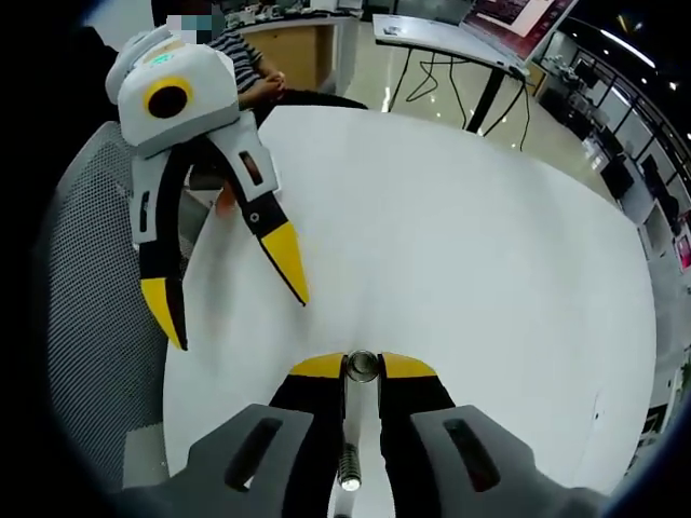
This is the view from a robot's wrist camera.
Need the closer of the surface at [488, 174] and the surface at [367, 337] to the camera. Going with the surface at [367, 337].
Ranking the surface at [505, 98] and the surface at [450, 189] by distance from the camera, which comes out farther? Probably the surface at [505, 98].
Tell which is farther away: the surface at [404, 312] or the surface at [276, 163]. My answer is the surface at [276, 163].
